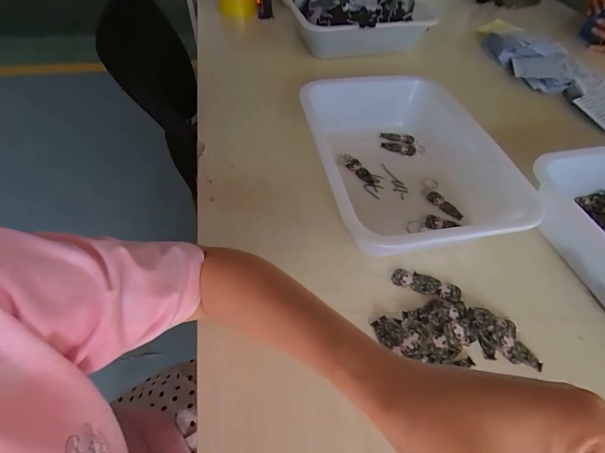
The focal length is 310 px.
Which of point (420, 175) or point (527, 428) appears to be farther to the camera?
point (420, 175)

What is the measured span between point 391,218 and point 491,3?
1.153 m

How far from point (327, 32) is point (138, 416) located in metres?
0.796

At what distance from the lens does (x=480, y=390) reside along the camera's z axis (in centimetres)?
12.7

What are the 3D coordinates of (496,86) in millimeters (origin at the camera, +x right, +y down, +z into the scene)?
(448, -324, 723)

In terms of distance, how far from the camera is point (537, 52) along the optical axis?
0.795 meters

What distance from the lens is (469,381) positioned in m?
0.132

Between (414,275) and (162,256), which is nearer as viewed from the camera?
(162,256)

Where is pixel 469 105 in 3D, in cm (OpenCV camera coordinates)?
(38.6, -28.0, 72.6)

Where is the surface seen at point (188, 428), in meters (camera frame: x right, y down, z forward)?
(-0.146, 0.260, 0.402)

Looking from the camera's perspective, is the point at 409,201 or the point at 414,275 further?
the point at 409,201

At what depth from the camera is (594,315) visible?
38.3 centimetres

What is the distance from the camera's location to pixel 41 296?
0.189m

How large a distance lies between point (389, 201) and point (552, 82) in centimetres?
57.4

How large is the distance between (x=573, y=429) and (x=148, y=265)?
263mm

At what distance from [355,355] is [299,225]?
0.360m

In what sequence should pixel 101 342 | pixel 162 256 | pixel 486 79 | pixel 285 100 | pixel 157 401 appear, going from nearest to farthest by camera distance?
1. pixel 101 342
2. pixel 162 256
3. pixel 157 401
4. pixel 486 79
5. pixel 285 100

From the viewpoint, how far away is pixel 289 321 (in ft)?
0.677

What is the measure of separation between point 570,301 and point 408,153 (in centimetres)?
30.5

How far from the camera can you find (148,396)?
457 mm

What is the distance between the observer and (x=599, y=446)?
0.103 meters

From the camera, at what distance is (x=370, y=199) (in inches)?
18.87

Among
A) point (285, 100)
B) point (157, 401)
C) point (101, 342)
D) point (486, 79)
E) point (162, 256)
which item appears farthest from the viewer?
point (285, 100)
